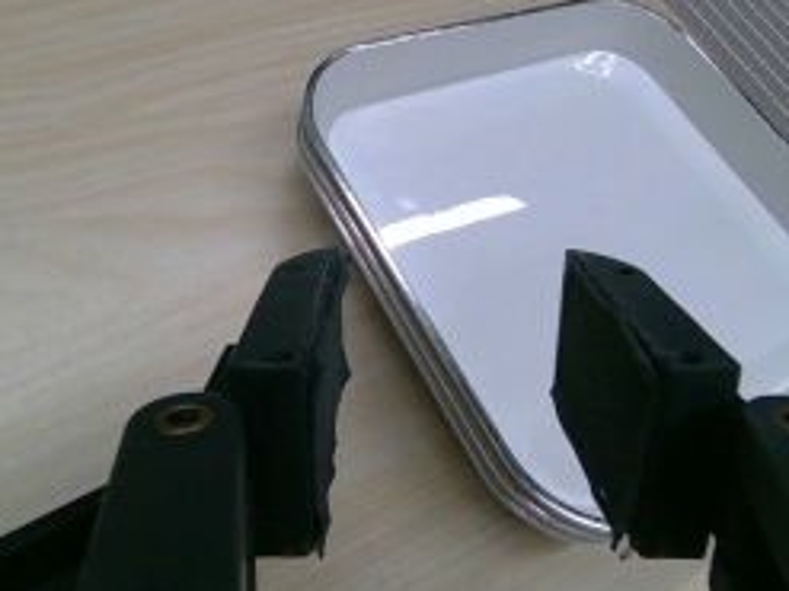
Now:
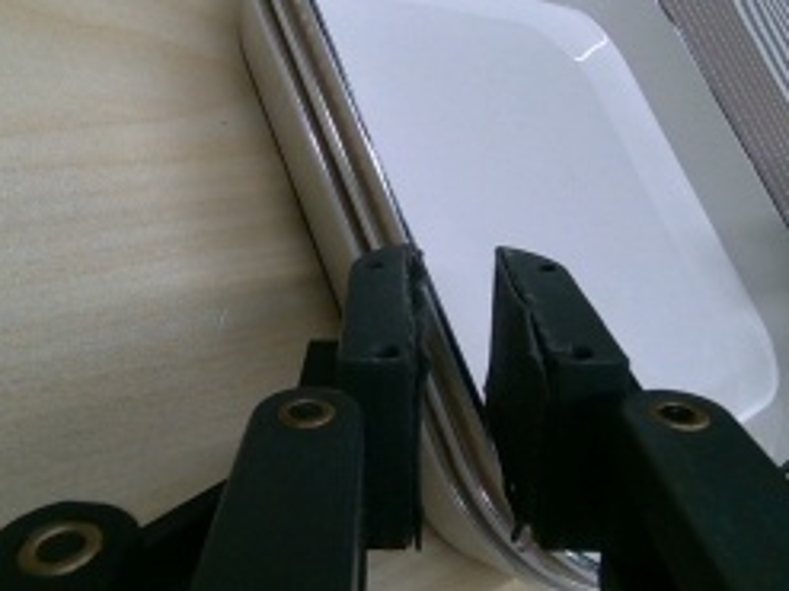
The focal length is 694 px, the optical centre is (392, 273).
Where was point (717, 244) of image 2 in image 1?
[764, 223]
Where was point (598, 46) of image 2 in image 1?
[619, 78]
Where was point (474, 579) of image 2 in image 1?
[544, 542]
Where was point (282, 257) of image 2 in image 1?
[367, 338]
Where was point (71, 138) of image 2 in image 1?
[218, 298]
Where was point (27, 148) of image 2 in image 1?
[194, 313]
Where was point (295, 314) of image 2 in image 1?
[382, 376]
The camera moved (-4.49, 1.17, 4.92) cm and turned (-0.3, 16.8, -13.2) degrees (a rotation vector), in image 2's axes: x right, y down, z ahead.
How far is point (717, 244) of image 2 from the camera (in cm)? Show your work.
Same point in image 1: (764, 223)
Lens distortion: small
Corrected for the turn = (764, 223) rotated by (0.3, -16.8, 13.2) degrees = (535, 280)
Parallax in x = 535 - 717 = -182 px
Pixels from centre = 535 - 392 = 143 px
Depth = (focal length × move right - pixels from centre × move ahead) / parallax = (694 × (-4.49) - 143 × 4.92) / (-182) = (-3116.06 - 703.56) / (-182) = -3819.62 / (-182) = 21.0 cm
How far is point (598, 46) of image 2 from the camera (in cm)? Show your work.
Same point in image 1: (619, 78)
Lens distortion: small
Corrected for the turn = (619, 78) rotated by (0.3, -16.8, 13.2) degrees = (446, 117)
Parallax in x = 446 - 598 = -152 px
Pixels from centre = 446 - 392 = 54 px
Depth = (focal length × move right - pixels from centre × move ahead) / parallax = (694 × (-4.49) - 54 × 4.92) / (-152) = (-3116.06 - 265.68) / (-152) = -3381.74 / (-152) = 22.2 cm
